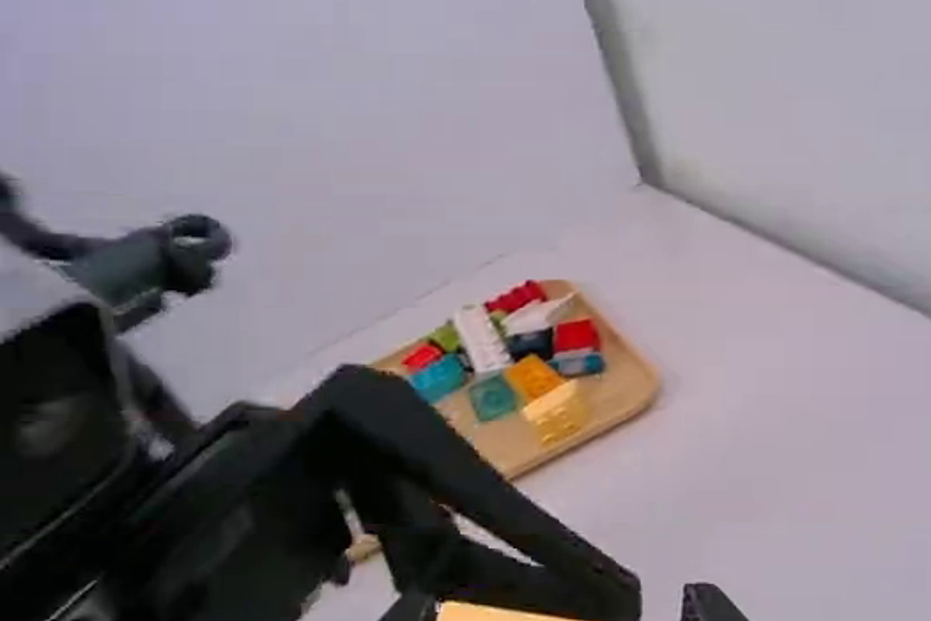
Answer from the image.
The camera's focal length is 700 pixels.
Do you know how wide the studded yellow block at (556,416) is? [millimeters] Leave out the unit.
42
